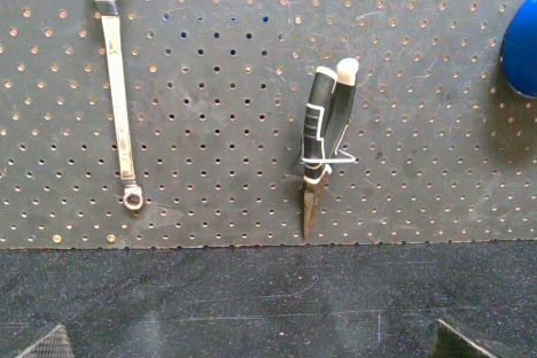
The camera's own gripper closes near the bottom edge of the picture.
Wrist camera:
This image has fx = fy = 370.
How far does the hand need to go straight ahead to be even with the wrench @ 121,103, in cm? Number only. 23.8
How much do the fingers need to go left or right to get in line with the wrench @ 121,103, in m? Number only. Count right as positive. -0.116
